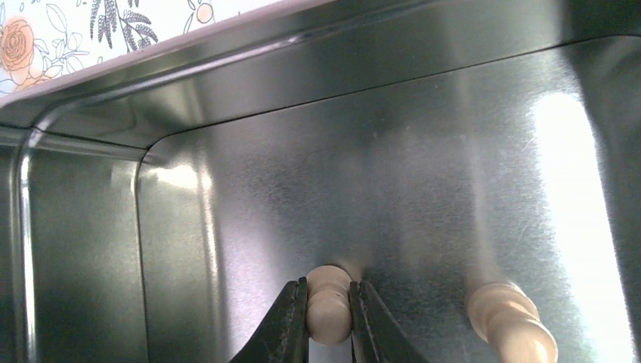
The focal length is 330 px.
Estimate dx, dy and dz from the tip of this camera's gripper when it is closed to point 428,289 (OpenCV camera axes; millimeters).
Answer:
(31, -2, 3)

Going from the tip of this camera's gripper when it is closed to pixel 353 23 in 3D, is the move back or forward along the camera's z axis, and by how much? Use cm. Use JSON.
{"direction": "back", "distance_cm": 2.8}

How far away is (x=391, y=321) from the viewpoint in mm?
67

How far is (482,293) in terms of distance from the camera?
0.298ft

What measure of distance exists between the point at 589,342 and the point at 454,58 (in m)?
0.084

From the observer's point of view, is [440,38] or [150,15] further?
[150,15]

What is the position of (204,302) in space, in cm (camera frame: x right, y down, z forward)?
(-4.4, 4.6, 12.2)

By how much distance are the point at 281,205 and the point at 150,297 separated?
68 millimetres

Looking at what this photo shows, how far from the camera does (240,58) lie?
76 mm

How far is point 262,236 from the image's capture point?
0.116 m

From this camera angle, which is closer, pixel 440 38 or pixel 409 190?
pixel 440 38

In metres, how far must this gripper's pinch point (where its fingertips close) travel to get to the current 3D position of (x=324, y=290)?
0.009

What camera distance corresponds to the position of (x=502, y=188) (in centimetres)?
9.4

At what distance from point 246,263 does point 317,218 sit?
3.2cm

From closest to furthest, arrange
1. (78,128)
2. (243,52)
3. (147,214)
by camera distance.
(243,52)
(78,128)
(147,214)

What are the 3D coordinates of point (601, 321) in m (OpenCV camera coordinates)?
(0.073, 0.037, 0.085)

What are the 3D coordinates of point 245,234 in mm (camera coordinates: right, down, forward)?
(-28, 20, 118)

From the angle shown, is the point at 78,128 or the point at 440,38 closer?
the point at 440,38

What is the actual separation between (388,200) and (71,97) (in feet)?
0.303

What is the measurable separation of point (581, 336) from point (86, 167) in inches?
6.28

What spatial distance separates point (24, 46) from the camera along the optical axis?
0.165 metres

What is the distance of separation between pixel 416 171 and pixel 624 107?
0.184ft

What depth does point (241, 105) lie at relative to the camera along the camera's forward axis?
0.355 ft

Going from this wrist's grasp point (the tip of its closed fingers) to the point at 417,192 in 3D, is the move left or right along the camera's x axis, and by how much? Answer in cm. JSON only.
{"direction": "right", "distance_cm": 2.8}

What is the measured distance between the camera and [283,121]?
116 millimetres

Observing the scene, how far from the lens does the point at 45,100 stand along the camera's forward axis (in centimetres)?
8.2

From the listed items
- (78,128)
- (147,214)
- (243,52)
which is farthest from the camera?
(147,214)
